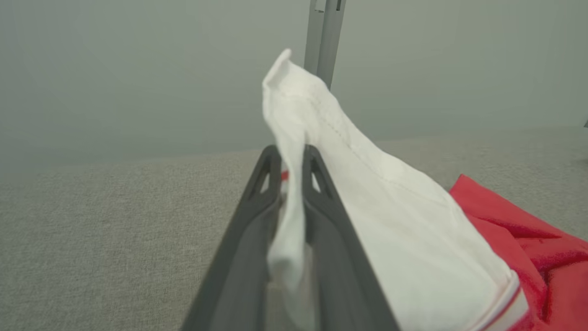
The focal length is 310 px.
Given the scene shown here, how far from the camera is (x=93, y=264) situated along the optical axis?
208 millimetres

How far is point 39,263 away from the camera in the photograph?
204 mm

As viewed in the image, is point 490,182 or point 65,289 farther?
point 490,182

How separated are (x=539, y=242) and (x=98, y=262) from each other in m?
0.32

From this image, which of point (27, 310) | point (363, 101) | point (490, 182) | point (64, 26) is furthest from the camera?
point (363, 101)

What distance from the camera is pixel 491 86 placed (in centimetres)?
79.9

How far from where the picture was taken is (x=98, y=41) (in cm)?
47.5

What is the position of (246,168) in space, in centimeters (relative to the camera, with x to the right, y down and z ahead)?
(-5.0, 0.2, 32.3)

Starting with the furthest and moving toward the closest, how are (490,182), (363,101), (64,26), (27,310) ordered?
(363,101) > (64,26) > (490,182) > (27,310)

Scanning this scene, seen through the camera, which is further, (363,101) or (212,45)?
(363,101)

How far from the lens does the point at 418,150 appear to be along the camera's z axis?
0.38m

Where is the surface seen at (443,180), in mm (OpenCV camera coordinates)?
(159, 15, 328)

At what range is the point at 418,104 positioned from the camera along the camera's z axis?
76.8cm

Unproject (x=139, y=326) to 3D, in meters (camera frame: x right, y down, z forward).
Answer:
(-0.091, 0.095, 0.181)

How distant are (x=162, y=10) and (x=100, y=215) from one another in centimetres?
38.6

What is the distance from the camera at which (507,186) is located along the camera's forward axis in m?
0.33

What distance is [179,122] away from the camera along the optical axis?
1.991 feet

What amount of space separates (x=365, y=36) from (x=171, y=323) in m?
0.61

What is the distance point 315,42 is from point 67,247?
0.53 metres

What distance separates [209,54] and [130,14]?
5.65 inches

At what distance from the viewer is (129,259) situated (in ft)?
0.70

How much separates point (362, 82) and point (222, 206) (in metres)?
0.52

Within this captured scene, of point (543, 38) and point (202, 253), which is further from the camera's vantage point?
point (543, 38)
